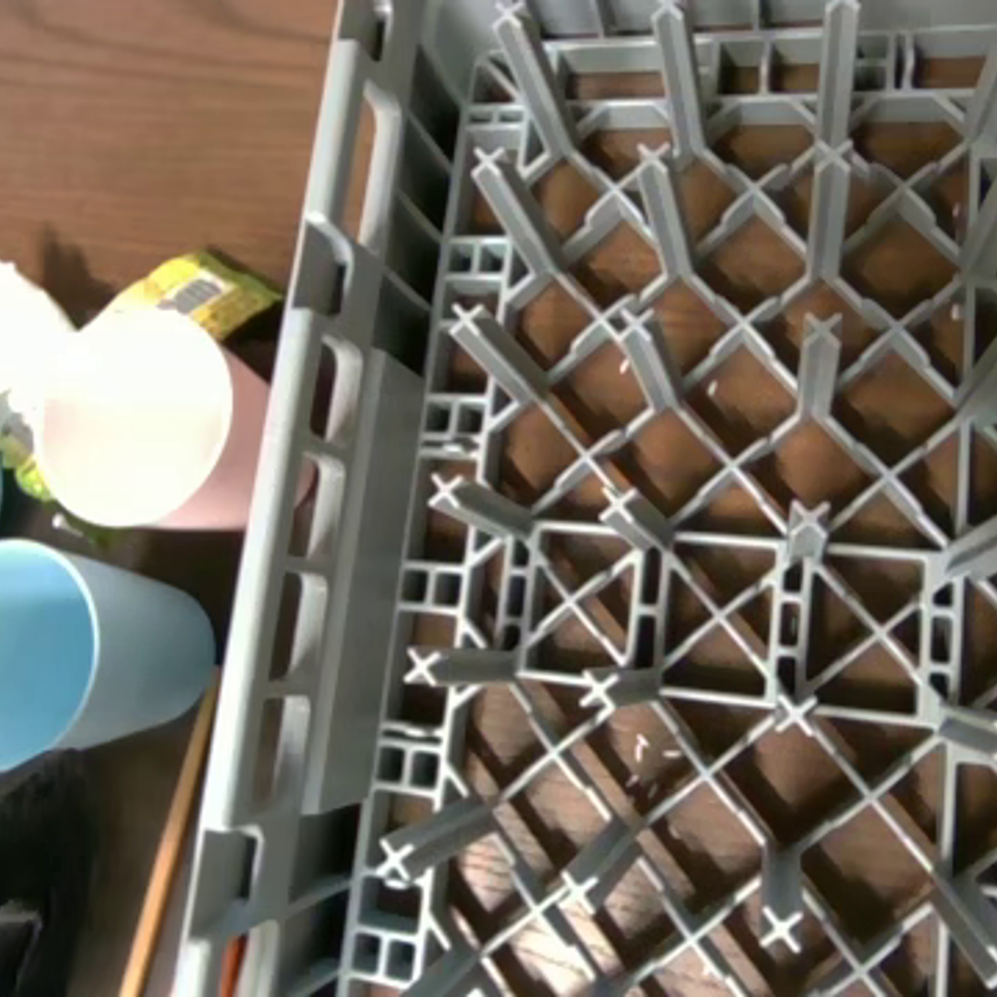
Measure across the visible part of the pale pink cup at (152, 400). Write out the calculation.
Physical size ~ 7.6 cm
Edges: (152, 311), (152, 524)
Size in the image = 524 - 311 = 213 px
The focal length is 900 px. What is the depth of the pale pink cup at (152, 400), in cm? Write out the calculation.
Distance from the camera = focal length * physical size / size in the image = 900 * 7.6 / 213 = 32.1 cm
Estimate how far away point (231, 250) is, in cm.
41.4
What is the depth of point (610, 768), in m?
0.33
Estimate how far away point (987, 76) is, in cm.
30.2
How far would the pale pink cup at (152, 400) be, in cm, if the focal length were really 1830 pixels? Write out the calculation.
Distance from the camera = focal length * physical size / size in the image = 1830 * 7.6 / 213 = 65.3 cm
